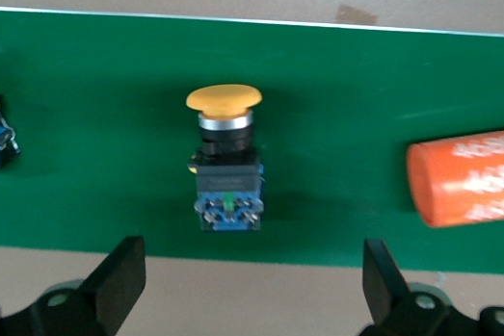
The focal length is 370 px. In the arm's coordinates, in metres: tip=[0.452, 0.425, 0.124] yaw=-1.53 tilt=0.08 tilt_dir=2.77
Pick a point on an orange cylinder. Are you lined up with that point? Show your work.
Orange cylinder: at (499, 172)
Spot straight below the gripper: (262, 213)
Error right in the picture ≈ 0.122 m
Error up in the picture ≈ 0.022 m
Picture right, in the arm's axes = (cos(yaw), sin(yaw)) = (cos(-1.53), sin(-1.53)) = (0.041, -0.999)
Picture up, in the arm's axes = (-sin(yaw), cos(yaw)) = (0.999, 0.041)
Move = error right · picture right + error up · picture up = 0.122 · (0.041, -0.999) + 0.022 · (0.999, 0.041) = (0.027, -0.121) m
Target = tip + move = (0.452, 0.425) + (0.027, -0.121) = (0.479, 0.304) m
Length of the move = √(0.027² + (-0.121)²) = 0.124 m
Lined up (within 0.02 m)? 0.124 ≥ 0.02, so no
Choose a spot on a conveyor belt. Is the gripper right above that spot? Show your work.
Conveyor belt: at (356, 92)
Spot straight below the gripper: (262, 213)
Error right in the picture ≈ 0.052 m
Error up in the picture ≈ 0.060 m
Picture right, in the arm's axes = (cos(yaw), sin(yaw)) = (cos(-1.53), sin(-1.53)) = (0.041, -0.999)
Picture up, in the arm's axes = (-sin(yaw), cos(yaw)) = (0.999, 0.041)
Move = error right · picture right + error up · picture up = 0.052 · (0.041, -0.999) + 0.060 · (0.999, 0.041) = (0.062, -0.049) m
Target = tip + move = (0.452, 0.425) + (0.062, -0.049) = (0.514, 0.376) m
Length of the move = √(0.062² + (-0.049)²) = 0.079 m
Lined up (within 0.02 m)? 0.079 ≥ 0.02, so no
